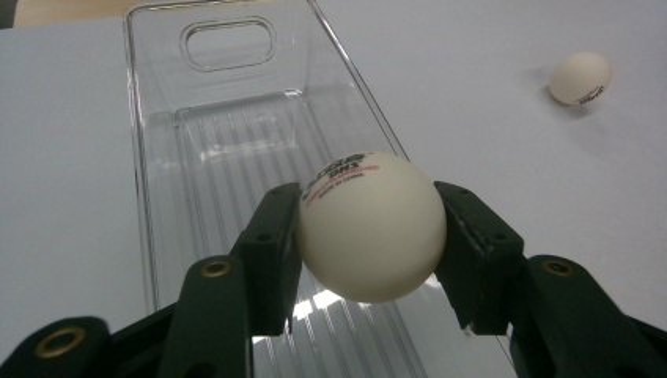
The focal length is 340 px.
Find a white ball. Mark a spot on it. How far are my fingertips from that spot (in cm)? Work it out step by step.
Where the fingertips would meet: at (362, 211), depth ≈ 11.4 cm
White ball: at (372, 229), depth ≈ 7.0 cm
Forward = object depth − fingertip depth = 7.0 − 11.4 = -4.4 cm
Right of the fingertips ≈ -0.2 cm
Down from the fingertips ≈ 0.1 cm
Distance = √(forward² + right² + down²) = √((-4.4)² + (-0.2)² + 0.1²) = 4.4 cm
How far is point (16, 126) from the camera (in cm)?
21.8
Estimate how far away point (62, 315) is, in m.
0.164
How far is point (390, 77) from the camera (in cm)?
27.7
